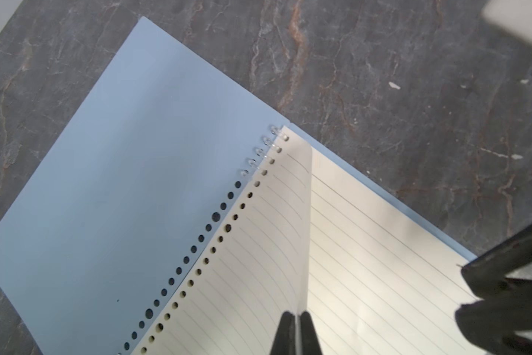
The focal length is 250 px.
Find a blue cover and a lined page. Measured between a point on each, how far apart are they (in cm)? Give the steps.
Blue cover: at (102, 225), depth ≈ 21.3 cm
Lined page: at (201, 354), depth ≈ 18.2 cm
Offset across the image ≈ 12.7 cm
Depth offset = 21.3 - 18.2 = 3.1 cm
Total distance = √(offset across the image² + depth offset²) = √(12.7² + 3.1²) = 13.1 cm
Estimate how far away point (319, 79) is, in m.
0.194
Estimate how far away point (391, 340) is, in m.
0.160
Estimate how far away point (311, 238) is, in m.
0.178
